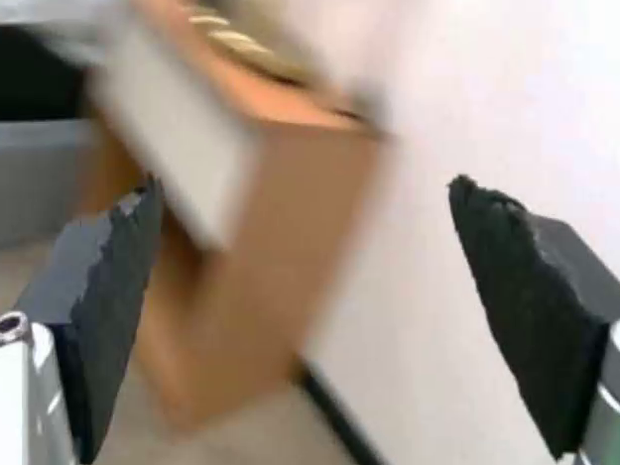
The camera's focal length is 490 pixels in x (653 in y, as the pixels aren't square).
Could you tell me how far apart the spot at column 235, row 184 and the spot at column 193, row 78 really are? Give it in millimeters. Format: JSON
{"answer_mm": 126}

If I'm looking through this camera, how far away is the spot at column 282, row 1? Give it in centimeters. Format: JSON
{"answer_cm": 97.0}

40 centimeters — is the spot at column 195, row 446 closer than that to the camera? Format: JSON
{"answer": false}

